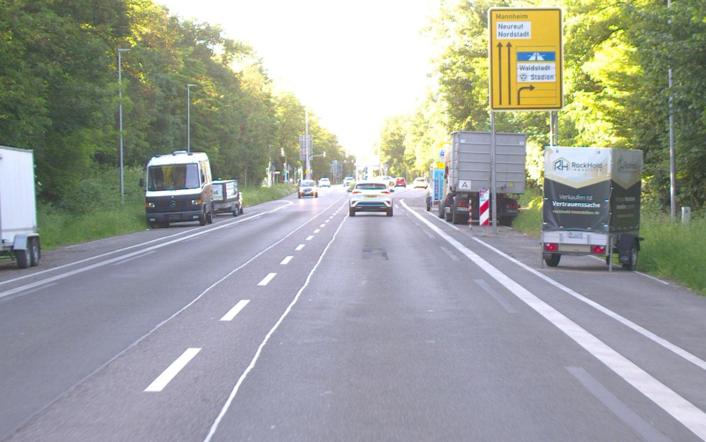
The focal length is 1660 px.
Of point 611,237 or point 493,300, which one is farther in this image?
point 611,237

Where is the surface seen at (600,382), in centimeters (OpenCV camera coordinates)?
(190, 123, 1276)

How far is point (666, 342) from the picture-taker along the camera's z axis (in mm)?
16195

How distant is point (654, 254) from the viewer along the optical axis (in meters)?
30.6

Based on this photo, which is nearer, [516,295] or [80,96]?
[516,295]

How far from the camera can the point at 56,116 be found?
57.9 metres

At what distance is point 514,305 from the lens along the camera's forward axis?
67.5 feet

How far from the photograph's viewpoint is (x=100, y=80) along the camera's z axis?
6647cm

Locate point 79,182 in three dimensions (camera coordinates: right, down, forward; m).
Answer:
(-12.20, -1.69, 74.23)

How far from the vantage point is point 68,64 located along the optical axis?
6268cm

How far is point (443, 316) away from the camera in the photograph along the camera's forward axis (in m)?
19.1

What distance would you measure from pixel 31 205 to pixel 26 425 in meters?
21.6

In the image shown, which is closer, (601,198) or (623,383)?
(623,383)

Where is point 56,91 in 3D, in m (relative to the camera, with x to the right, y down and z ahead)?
(-12.39, -5.38, 69.59)

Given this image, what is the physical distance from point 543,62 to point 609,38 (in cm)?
1210

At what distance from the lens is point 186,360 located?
14230mm

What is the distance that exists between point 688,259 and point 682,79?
993 inches

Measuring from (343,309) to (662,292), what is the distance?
624cm

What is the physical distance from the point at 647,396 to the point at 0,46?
4710cm

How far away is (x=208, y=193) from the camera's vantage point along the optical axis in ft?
198

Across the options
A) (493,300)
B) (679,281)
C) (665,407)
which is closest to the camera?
(665,407)

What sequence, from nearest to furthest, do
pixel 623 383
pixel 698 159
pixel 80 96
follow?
pixel 623 383, pixel 698 159, pixel 80 96

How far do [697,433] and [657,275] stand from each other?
18.2 metres
